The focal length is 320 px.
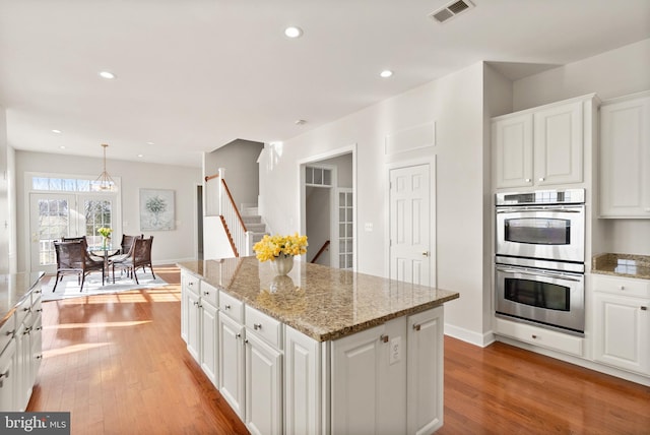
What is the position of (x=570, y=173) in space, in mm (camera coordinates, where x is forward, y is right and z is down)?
(2887, 2233, -402)

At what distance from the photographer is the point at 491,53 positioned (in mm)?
3102

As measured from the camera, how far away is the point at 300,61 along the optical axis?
3230 mm

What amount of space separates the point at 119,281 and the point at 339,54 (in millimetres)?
6527

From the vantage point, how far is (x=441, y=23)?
2604mm

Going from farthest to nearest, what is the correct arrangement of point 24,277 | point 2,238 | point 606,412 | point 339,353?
1. point 2,238
2. point 24,277
3. point 606,412
4. point 339,353

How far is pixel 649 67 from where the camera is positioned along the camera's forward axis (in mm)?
2861

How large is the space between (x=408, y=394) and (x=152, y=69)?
375 centimetres

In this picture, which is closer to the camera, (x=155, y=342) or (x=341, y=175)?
(x=155, y=342)

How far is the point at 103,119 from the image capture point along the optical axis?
16.5ft

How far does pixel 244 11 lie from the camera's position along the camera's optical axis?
2430 mm

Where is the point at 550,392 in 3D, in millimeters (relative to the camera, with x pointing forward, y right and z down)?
(2455, 1750, 1357)

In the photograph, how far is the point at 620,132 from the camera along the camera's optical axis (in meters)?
2.81

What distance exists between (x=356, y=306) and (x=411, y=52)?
8.44 ft

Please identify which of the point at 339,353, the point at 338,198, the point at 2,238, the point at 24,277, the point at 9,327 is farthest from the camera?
the point at 338,198

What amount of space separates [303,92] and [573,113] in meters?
2.87

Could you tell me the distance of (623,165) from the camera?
2.81 m

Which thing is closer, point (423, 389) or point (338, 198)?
point (423, 389)

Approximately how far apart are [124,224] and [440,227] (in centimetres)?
840

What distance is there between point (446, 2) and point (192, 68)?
2.50 metres

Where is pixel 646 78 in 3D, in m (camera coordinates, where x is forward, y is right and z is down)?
(2.88, 2.91, -1.26)

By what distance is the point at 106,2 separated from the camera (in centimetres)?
229

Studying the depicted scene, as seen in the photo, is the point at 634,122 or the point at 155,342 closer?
the point at 634,122
